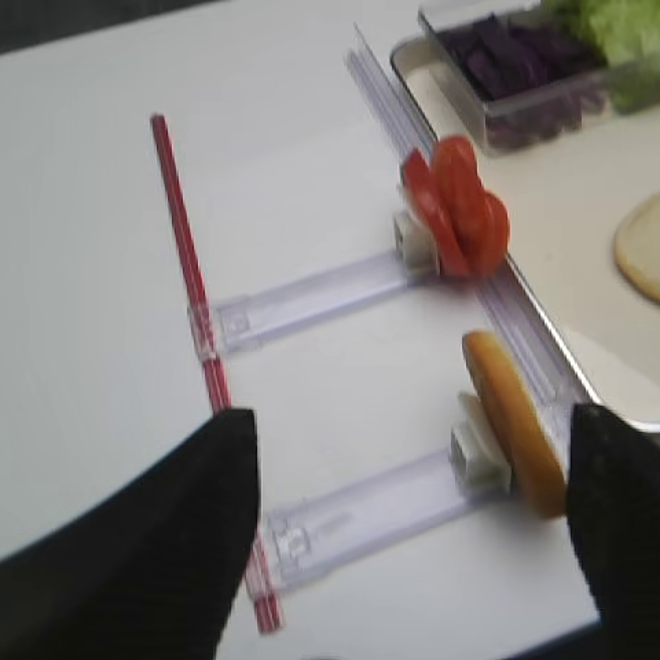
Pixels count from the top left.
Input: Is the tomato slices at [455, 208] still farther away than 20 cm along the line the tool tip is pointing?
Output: Yes
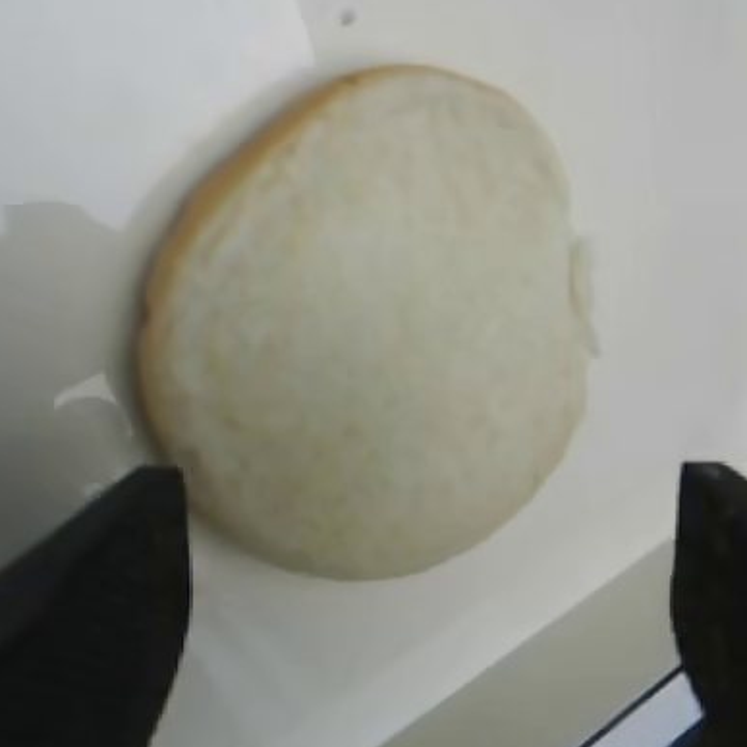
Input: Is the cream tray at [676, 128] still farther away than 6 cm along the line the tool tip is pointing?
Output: Yes
